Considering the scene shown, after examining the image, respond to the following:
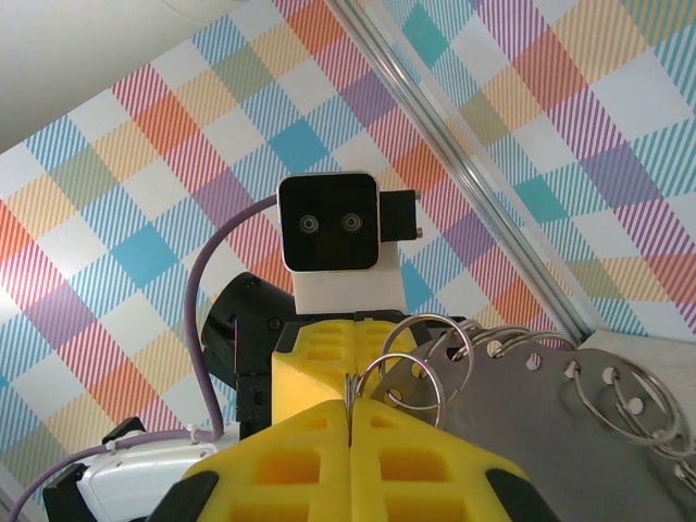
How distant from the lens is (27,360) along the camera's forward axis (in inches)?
28.82

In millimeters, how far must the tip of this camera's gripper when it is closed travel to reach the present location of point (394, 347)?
48

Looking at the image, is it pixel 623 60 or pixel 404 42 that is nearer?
pixel 623 60

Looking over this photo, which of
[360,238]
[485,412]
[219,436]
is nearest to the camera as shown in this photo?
[485,412]

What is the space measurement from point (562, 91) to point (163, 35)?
2.44m

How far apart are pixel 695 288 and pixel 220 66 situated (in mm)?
861

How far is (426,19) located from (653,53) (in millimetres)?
363

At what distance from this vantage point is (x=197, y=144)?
795 millimetres

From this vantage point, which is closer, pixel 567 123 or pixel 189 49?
pixel 567 123

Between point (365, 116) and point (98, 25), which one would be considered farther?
point (98, 25)

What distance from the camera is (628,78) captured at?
19.20 inches

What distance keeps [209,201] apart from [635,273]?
2.412 ft

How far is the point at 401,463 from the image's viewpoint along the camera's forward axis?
0.07m

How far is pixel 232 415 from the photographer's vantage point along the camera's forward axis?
2.505ft

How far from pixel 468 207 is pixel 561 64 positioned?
0.36 metres

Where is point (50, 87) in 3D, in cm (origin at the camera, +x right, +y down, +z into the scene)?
(-150.8, -90.2, 218.1)

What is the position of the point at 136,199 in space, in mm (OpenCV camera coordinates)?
(-375, -114, 773)

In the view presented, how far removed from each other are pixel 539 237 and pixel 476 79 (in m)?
0.33

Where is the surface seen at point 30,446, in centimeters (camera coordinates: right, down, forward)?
(-53.6, 31.6, 72.7)

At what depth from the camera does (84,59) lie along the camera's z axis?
2166 mm

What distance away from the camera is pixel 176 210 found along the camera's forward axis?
0.78 metres

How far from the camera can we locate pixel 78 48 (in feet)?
6.88

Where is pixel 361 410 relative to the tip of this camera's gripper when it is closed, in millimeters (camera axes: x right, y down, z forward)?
(2, -6, -9)

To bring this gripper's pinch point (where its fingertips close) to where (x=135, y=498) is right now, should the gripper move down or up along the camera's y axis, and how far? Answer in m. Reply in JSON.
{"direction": "down", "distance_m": 0.151}

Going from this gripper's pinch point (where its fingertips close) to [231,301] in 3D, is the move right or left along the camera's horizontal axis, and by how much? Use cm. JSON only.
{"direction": "left", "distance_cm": 6.9}

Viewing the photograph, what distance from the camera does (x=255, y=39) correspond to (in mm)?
819

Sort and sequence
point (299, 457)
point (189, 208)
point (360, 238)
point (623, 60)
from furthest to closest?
point (189, 208), point (623, 60), point (360, 238), point (299, 457)
